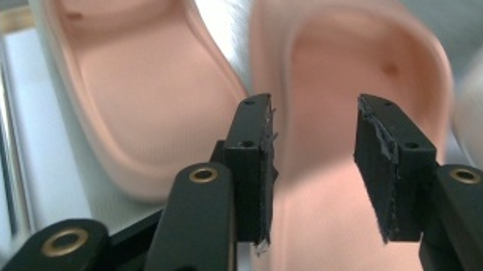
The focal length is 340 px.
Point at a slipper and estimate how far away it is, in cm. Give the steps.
Location: (156, 91)
Endpoints: (68, 92), (205, 26)
Apparent span = √((205 − 68)² + (92 − 26)²) = 152 px
Real span ≈ 8.9 cm
Distance from the camera = focal length × real span ÷ apparent span = 340 × 8.9 ÷ 152 = 19.9 cm
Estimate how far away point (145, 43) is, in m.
0.215
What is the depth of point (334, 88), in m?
0.196
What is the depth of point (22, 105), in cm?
21.4
